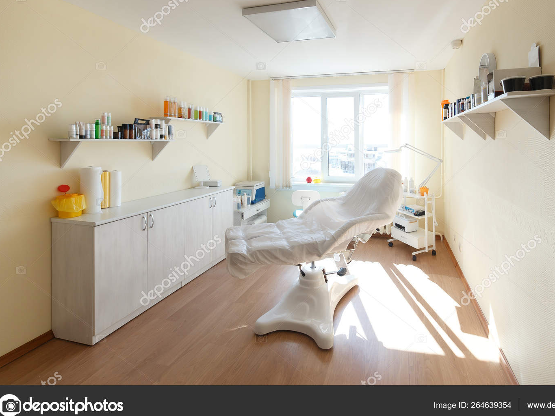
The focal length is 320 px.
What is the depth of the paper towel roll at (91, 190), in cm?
245.1
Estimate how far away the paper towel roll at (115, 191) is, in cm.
270.1
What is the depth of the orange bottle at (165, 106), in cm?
329.7
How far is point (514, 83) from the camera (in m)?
1.409
